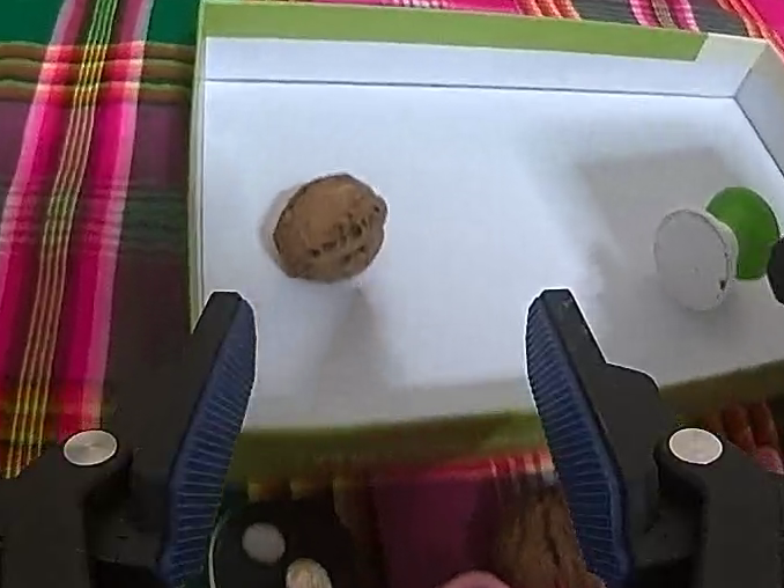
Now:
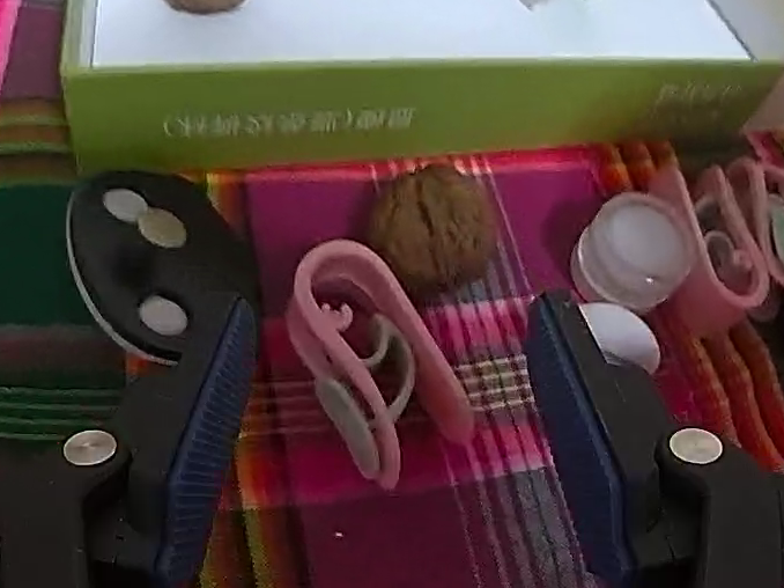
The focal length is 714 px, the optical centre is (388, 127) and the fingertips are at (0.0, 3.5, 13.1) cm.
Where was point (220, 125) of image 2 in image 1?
[355, 456]
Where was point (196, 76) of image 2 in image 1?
[334, 429]
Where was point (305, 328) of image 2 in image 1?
out of view
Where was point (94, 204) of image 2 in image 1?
[234, 545]
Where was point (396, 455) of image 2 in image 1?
out of view
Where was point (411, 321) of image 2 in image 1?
out of view
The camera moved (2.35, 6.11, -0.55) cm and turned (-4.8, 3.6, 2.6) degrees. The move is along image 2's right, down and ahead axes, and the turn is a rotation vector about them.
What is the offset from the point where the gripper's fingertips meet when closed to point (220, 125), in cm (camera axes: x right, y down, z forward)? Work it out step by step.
In image 1: (355, 456)
Lens distortion: too large to triangulate
Depth by eye ≈ 15.8 cm
Right of the camera = (x − centre x) × depth ÷ focal length = (220 − 388) × 15.8 ÷ 714 = -3.7 cm
Down from the camera = (y − centre y) × depth ÷ focal length = (125 − 127) × 15.8 ÷ 714 = 0.0 cm
From the fingertips = (right, down, depth) − fingertips = (-3.7, 0.0, 15.8) − (0.0, 3.5, 13.1) = (-3.7, -3.5, 2.7) cm
Would closing now pinch that exact spot? no
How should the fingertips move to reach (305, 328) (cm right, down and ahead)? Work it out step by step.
In image 1: out of view, so can't triangulate
Depth by eye ≈ 13.5 cm
Right of the camera = (x − centre x) × depth ÷ focal length = (305 − 388) × 13.5 ÷ 714 = -1.6 cm
Down from the camera = (y − centre y) × depth ÷ focal length = (328 − 127) × 13.5 ÷ 714 = 3.8 cm
From the fingertips = (right, down, depth) − fingertips = (-1.6, 3.8, 13.5) − (0.0, 3.5, 13.1) = (-1.6, 0.3, 0.4) cm
Would closing now pinch that exact spot? yes
